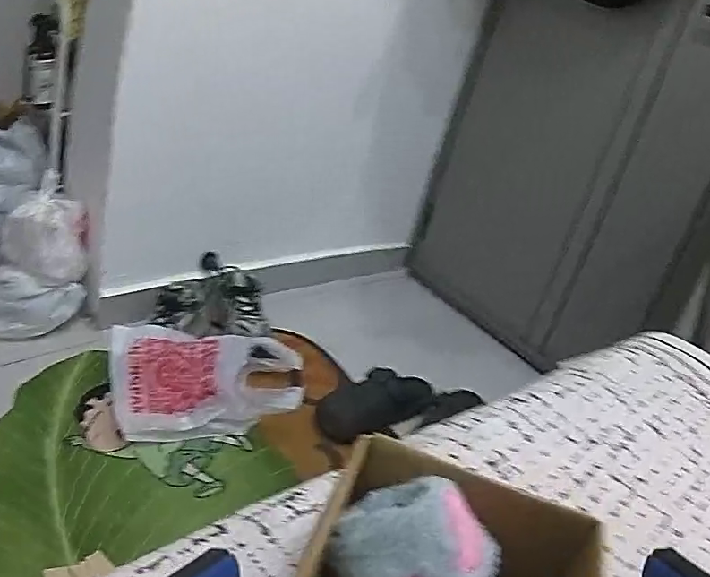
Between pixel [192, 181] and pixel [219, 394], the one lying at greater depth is pixel [192, 181].
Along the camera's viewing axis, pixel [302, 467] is 1.12 metres out.
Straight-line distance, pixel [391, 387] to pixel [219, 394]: 0.34 metres.
